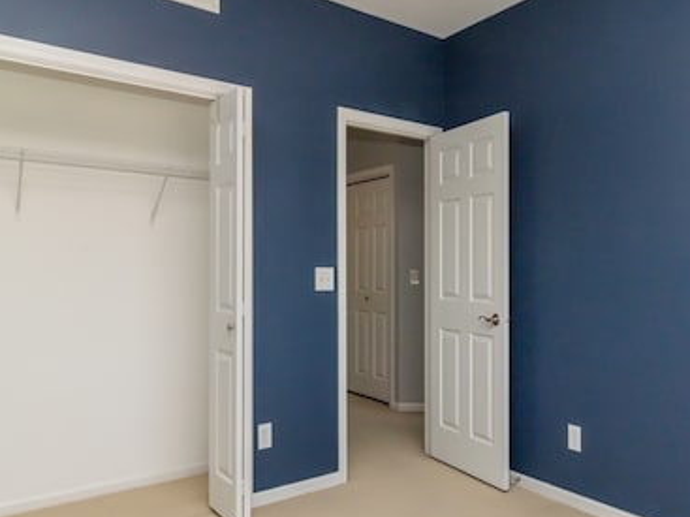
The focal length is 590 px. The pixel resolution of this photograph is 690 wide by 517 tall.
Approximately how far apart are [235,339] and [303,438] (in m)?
0.82

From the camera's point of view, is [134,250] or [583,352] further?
[134,250]

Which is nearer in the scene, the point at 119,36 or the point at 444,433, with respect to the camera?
the point at 119,36

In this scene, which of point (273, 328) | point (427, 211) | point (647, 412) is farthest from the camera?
point (427, 211)

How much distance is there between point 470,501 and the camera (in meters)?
3.00

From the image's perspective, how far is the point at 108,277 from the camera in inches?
132

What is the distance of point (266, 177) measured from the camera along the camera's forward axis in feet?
10.4

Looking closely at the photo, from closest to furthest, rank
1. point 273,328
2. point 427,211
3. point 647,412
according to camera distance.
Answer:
1. point 647,412
2. point 273,328
3. point 427,211

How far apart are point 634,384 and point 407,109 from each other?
2.09 m

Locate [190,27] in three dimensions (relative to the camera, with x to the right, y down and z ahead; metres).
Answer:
(-0.73, -1.11, 2.98)

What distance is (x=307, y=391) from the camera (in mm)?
3236

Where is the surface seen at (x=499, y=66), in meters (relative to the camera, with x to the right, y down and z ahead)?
(0.92, -1.12, 3.47)

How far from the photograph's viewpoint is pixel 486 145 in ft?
10.8

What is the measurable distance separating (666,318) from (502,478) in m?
1.25

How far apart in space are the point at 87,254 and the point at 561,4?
9.39 ft

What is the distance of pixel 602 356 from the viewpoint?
282 cm

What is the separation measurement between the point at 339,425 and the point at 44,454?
1.55 meters

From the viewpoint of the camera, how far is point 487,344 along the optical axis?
10.7 feet

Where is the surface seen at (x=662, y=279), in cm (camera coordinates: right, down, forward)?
(146, 10, 258)

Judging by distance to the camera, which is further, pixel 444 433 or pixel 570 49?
pixel 444 433

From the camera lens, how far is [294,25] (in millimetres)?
3296

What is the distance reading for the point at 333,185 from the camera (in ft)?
11.1

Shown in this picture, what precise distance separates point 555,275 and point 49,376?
8.99 ft
